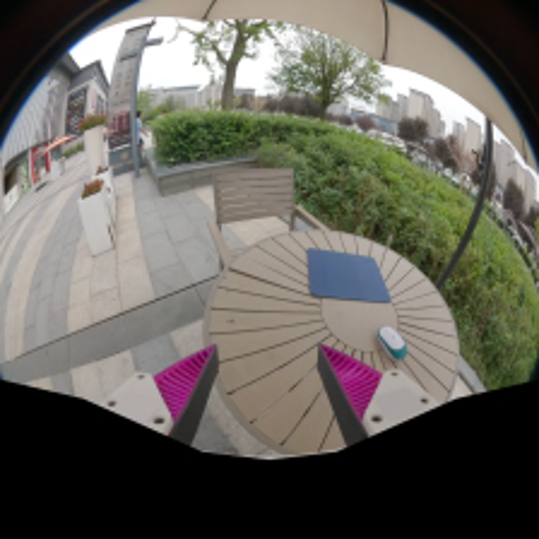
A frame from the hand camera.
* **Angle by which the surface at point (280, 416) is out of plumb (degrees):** 90
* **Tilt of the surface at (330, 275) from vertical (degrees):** 90
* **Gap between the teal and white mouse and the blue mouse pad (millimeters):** 104
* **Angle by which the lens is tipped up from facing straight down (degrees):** 48
